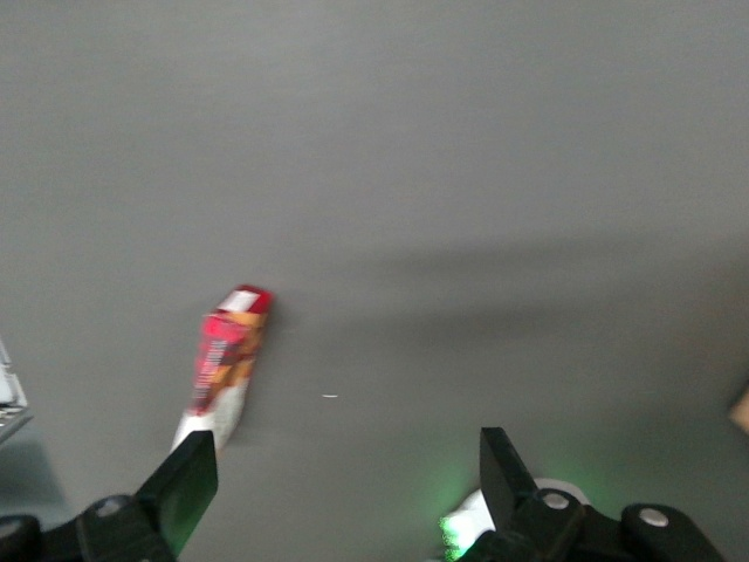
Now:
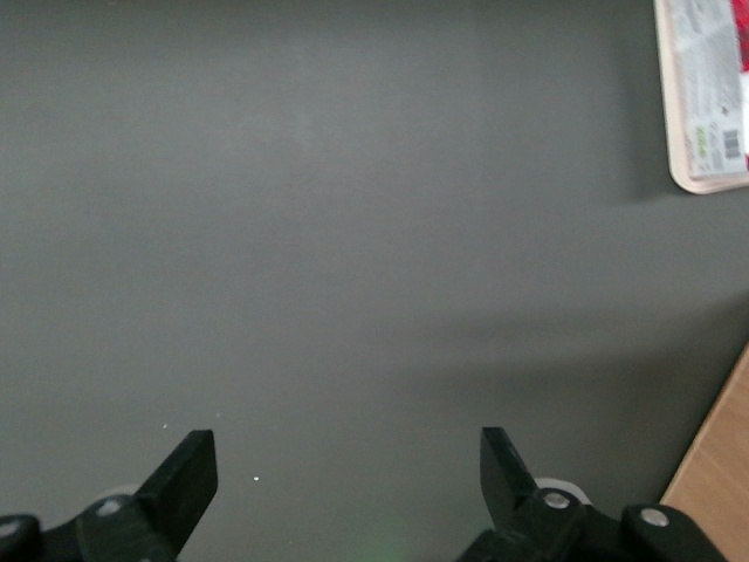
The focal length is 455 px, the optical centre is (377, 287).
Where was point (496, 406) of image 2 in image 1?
[587, 312]
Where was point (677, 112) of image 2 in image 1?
out of view
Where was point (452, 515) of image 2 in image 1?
[530, 422]
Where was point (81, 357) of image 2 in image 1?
[129, 273]
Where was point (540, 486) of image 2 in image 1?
on the gripper
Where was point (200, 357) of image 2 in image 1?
[266, 269]
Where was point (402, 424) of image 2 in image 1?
[486, 333]
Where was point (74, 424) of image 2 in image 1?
[126, 346]
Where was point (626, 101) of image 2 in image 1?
out of view
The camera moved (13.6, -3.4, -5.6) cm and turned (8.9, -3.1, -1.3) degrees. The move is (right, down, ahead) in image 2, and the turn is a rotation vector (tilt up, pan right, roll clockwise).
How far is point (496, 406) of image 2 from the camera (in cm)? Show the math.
Same point in image 1: (587, 312)
Lens distortion: small
Corrected for the turn = (587, 312) rotated by (-8.9, 3.1, 1.3) degrees = (621, 391)
Disparity in x = 621 - 496 = 125 px
Pixels from centre = 621 - 377 = 244 px
Depth = (focal length * move right - pixels from centre * move ahead) / disparity = (455 * 13.6 - 244 * (-5.6)) / 125 = (6188 - (-1366.4)) / 125 = 7554.4 / 125 = 60.4 cm
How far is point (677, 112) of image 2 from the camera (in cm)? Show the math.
Same point in image 1: out of view, so can't triangulate
Depth ≈ 51.7 cm
